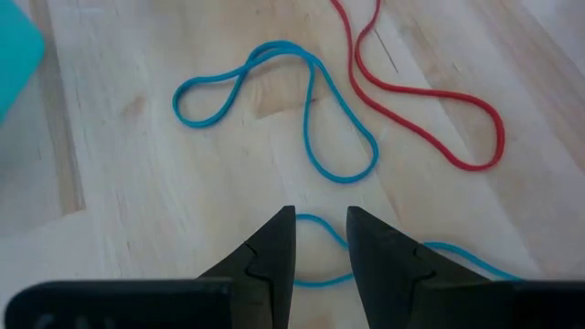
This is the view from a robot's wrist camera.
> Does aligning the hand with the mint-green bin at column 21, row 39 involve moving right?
no
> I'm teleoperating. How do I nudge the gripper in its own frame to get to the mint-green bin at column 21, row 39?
left: 5.7 inches, up: 2.6 inches and forward: 2.4 inches
